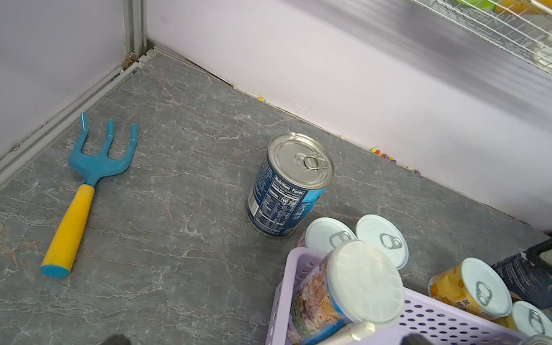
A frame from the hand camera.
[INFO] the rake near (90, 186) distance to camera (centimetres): 33
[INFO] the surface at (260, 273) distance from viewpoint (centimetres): 35
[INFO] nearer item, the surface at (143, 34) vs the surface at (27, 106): surface at (27, 106)
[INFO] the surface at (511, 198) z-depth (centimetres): 63
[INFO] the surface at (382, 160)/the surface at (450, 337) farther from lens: surface at (382, 160)
